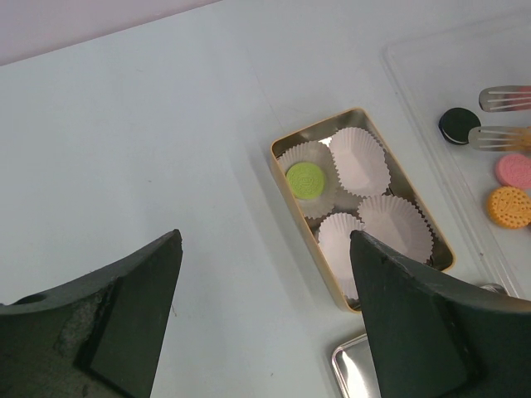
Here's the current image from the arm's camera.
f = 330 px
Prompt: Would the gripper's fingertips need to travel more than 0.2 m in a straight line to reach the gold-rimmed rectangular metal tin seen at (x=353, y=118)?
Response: Yes

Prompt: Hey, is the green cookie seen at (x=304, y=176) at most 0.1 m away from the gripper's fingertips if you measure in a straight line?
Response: No

